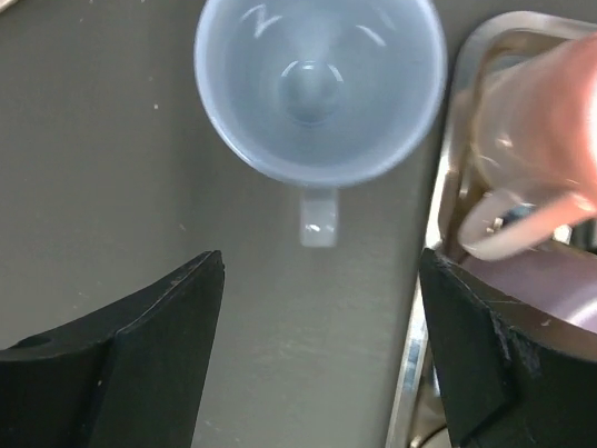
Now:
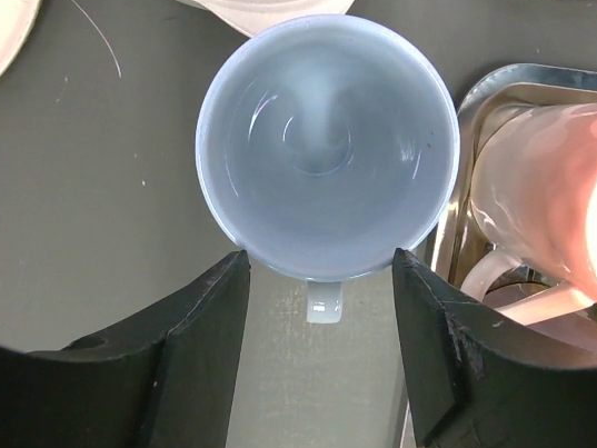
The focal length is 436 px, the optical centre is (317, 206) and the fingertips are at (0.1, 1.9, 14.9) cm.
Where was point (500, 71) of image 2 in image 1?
[498, 18]
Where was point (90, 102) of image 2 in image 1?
[111, 24]
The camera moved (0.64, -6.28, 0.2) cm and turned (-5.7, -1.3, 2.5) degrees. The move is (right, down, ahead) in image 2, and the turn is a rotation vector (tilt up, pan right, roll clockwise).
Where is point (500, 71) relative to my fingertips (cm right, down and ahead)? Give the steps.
Same point in image 1: (498, 18)
Lens distortion: small
Without the rotation = (498, 18) rotated by (5.7, 1.3, -2.5) degrees = (509, -47)
Shift in y = -47 - 71 = -118 px
Pixels from centre = -47 - 206 = -253 px
Depth = (focal length * move down - pixels from centre * move ahead) / shift = (436 * (-6.28) - (-253) * 0.2) / (-118) = (-2738.08 - (-50.6)) / (-118) = -2687.48 / (-118) = 22.8 cm
Right of the camera = (x - centre x) * depth / focal length = (500 - 317) * 22.8 / 436 = 9.6 cm
Down from the camera = (y - centre y) * depth / focal length = (71 - 206) * 22.8 / 436 = -7.1 cm
From the fingertips = (right, down, depth) - fingertips = (9.6, -7.1, 22.8) - (0.1, 1.9, 14.9) = (9.5, -9.0, 7.9) cm
Would closing now pinch that exact spot? no
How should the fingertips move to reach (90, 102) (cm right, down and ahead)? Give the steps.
Same point in image 1: (111, 24)
Lens distortion: small
Without the rotation = (111, 24) rotated by (5.7, 1.3, -2.5) degrees = (105, -17)
Shift in y = -17 - 102 = -119 px
Pixels from centre = -17 - 206 = -223 px
Depth = (focal length * move down - pixels from centre * move ahead) / shift = (436 * (-6.28) - (-223) * 0.2) / (-119) = (-2738.08 - (-44.6)) / (-119) = -2693.48 / (-119) = 22.6 cm
Right of the camera = (x - centre x) * depth / focal length = (90 - 317) * 22.6 / 436 = -11.8 cm
Down from the camera = (y - centre y) * depth / focal length = (102 - 206) * 22.6 / 436 = -5.4 cm
From the fingertips = (right, down, depth) - fingertips = (-11.8, -5.4, 22.6) - (0.1, 1.9, 14.9) = (-11.9, -7.3, 7.7) cm
Would closing now pinch that exact spot? no
